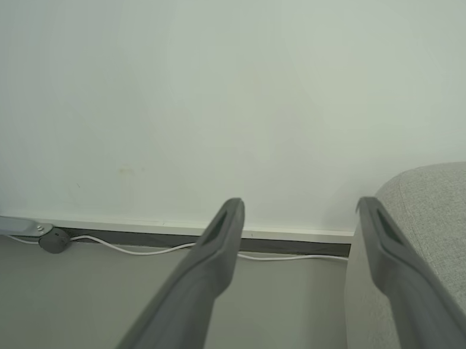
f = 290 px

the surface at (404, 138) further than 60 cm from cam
no
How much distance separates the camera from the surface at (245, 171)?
about 59.1 cm
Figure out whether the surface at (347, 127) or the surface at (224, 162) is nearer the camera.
the surface at (347, 127)
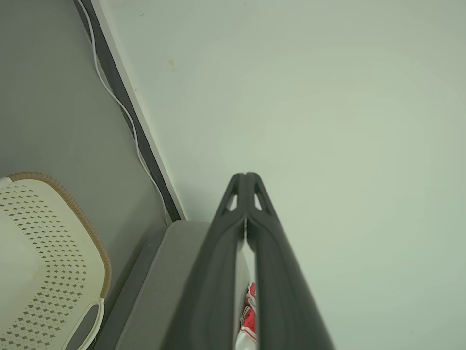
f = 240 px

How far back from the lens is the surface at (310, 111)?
about 58.2 cm
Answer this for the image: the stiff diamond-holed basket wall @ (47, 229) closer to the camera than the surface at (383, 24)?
yes
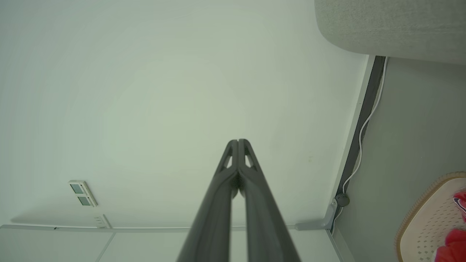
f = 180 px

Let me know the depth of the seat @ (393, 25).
about 21.6 cm
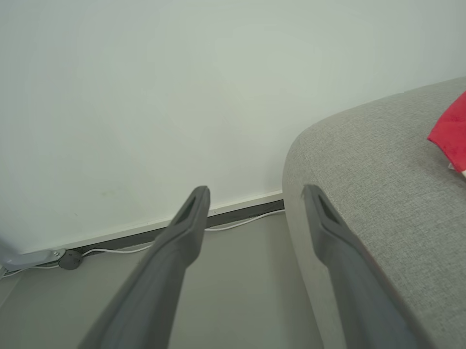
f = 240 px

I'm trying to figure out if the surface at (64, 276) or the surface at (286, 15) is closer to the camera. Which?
the surface at (286, 15)
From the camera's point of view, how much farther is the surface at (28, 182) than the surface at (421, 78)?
about 15.0 cm
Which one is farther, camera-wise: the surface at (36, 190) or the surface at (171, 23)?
the surface at (36, 190)
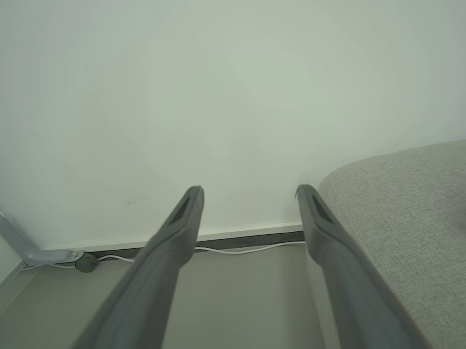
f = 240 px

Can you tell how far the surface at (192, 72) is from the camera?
about 49.3 cm
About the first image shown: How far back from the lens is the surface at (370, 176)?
about 51.6 cm
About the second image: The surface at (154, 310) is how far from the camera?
about 54.5 cm
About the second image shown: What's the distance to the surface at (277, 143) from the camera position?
about 65.1 cm
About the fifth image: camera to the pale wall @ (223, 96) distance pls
about 51.3 cm
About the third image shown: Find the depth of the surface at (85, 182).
about 87.3 cm
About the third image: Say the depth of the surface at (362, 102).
about 67.6 cm
